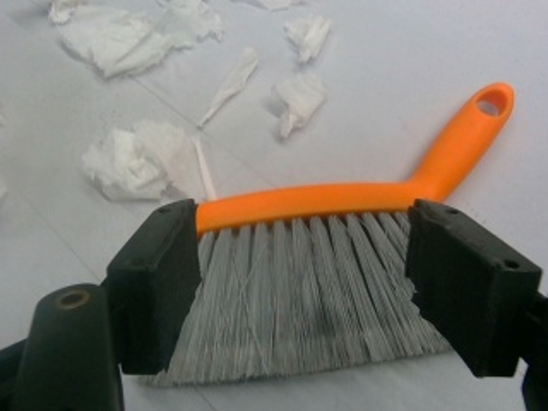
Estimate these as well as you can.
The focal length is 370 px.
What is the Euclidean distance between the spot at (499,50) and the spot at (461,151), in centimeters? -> 11.7 centimeters.
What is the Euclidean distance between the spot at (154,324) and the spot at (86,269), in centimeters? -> 11.7 centimeters.
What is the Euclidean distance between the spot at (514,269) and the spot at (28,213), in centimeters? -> 20.0 centimeters.
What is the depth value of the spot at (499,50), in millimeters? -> 255 millimeters.
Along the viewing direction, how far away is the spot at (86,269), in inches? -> 6.6 inches.
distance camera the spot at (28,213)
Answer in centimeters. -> 18.1 centimeters.
